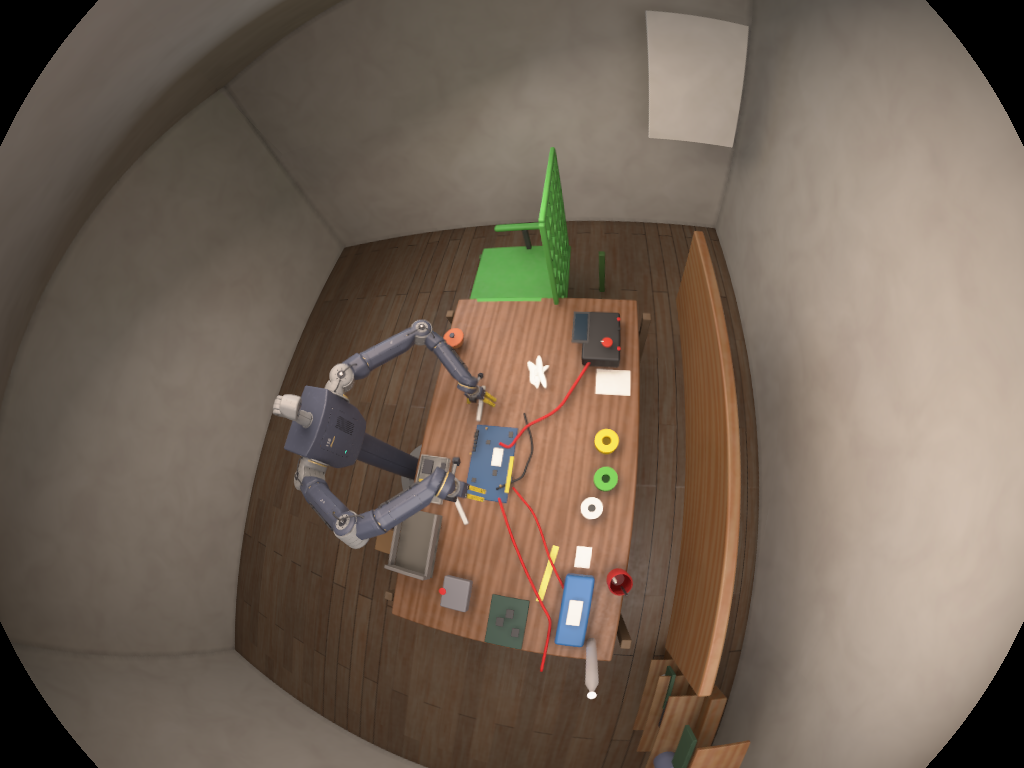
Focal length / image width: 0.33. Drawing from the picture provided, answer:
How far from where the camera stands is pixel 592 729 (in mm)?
1428

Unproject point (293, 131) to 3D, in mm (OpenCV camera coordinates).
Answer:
(-2244, -2593, 2293)

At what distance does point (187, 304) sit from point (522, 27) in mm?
3543

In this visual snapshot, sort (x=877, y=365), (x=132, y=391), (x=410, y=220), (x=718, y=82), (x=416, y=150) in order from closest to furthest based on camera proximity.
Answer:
(x=877, y=365), (x=718, y=82), (x=132, y=391), (x=416, y=150), (x=410, y=220)

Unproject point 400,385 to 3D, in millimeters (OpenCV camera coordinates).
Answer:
(-974, 13, 2865)

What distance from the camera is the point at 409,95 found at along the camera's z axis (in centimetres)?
207.4

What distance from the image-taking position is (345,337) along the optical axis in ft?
10.758

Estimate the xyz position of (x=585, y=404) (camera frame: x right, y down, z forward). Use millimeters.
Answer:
(368, 103, 1675)

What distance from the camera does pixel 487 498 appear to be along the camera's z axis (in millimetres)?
1577

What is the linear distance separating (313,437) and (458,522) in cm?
79.8

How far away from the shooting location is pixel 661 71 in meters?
1.235

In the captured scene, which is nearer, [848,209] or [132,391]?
[848,209]

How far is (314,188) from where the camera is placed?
3.054 metres

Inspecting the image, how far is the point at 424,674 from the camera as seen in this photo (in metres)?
1.816

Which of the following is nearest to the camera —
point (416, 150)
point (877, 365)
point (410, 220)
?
point (877, 365)

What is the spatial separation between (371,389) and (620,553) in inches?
97.27

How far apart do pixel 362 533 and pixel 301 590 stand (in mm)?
2401

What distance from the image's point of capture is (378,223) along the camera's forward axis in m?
3.600

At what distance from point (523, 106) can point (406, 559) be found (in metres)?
3.289

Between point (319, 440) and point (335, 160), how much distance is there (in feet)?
10.429

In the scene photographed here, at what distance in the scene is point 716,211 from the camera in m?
2.684

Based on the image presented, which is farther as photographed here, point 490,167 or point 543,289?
point 490,167

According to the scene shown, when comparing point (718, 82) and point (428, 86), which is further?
point (428, 86)
